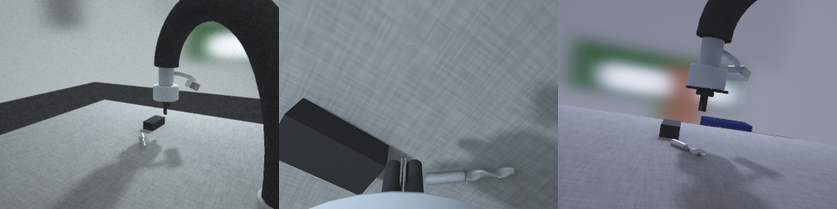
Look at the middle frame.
1. Depth order question: does the surface at (537, 96) come after the surface at (411, 8) going away from the camera?
A: Yes
B: No
A
2. How far off is the surface at (352, 172) from the block @ (330, 147)?
A: 28 millimetres
B: 69 millimetres
C: 44 millimetres
D: 18 millimetres
A
3. Which of the two, the block @ (330, 147) or the surface at (377, 188), is further from the camera?
A: the block @ (330, 147)
B: the surface at (377, 188)
B
4. What distance is the surface at (329, 135) from the camera at?
A: 218 millimetres
B: 146 millimetres
B
5. checking depth order, the surface at (381, 12) or the surface at (352, 172) nearer the camera?
A: the surface at (381, 12)
B: the surface at (352, 172)
A
6. Distance of the surface at (521, 187) from the lens?
A: 467 millimetres
B: 221 millimetres
B
